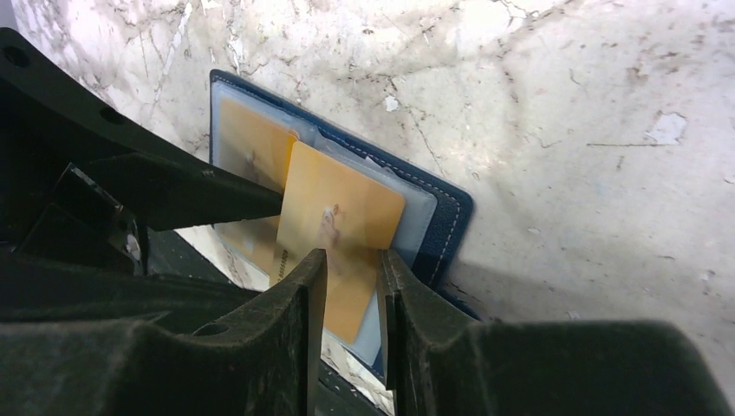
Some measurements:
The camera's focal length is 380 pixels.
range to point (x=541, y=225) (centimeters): 11.4
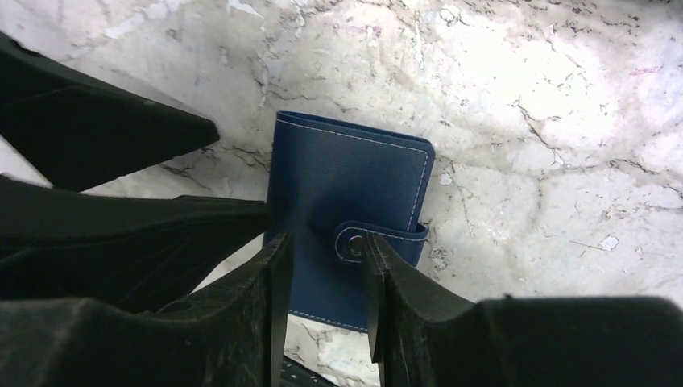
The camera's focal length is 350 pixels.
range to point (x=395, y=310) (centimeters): 7.2
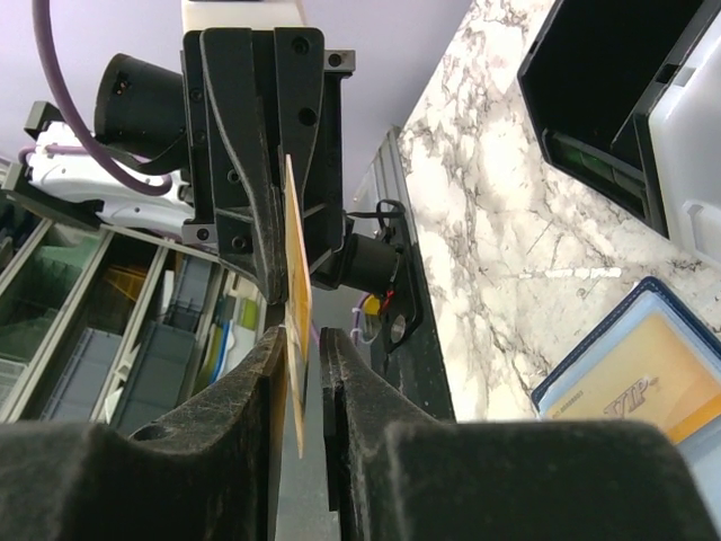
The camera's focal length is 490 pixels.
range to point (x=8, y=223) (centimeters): 254.2
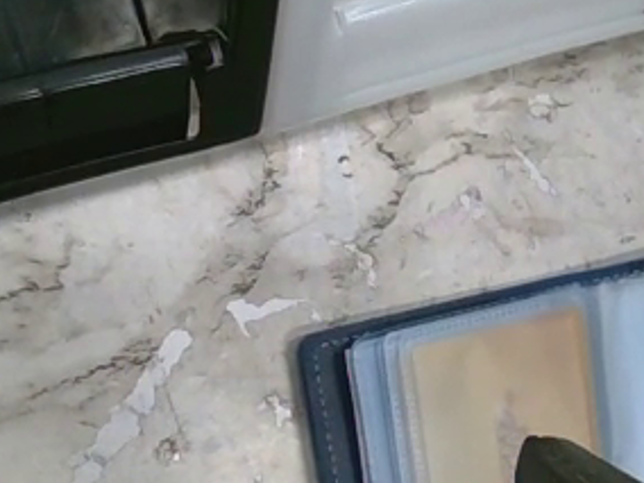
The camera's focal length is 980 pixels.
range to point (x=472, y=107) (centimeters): 26.6
